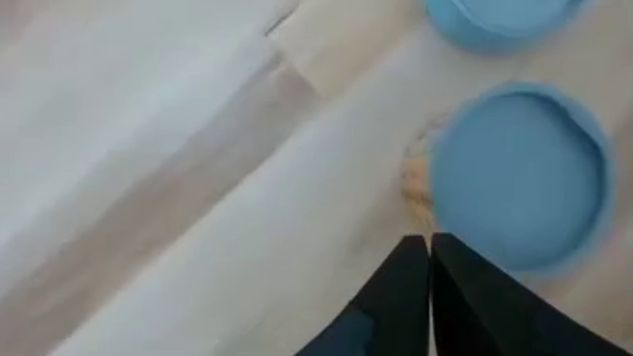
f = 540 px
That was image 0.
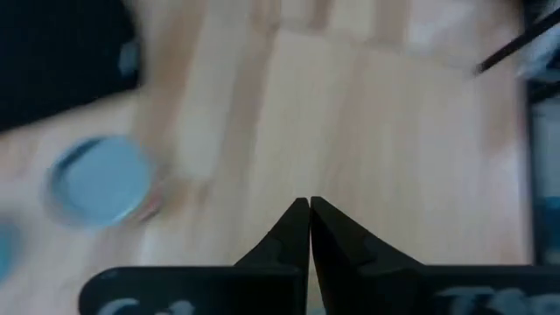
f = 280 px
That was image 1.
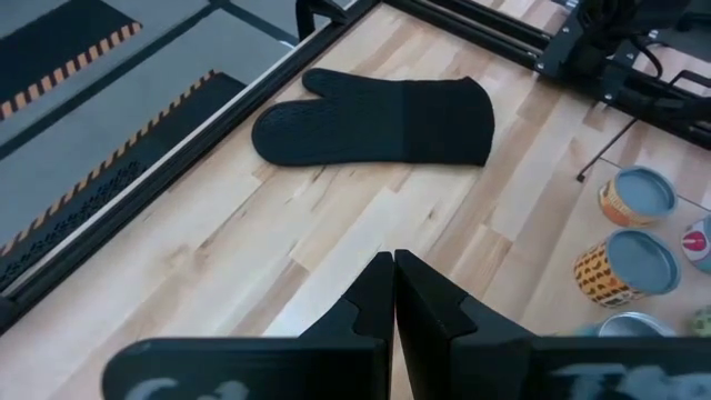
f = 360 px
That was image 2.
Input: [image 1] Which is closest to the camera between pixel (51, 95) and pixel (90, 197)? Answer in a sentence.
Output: Pixel (90, 197) is closer.
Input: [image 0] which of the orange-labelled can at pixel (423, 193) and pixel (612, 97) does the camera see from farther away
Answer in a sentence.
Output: Pixel (612, 97) is deeper.
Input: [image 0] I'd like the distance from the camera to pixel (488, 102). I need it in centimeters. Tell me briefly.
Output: About 17.3cm.
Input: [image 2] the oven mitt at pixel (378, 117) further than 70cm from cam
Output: no
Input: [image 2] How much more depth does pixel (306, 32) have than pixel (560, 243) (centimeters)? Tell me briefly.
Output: 26.0cm, approximately.
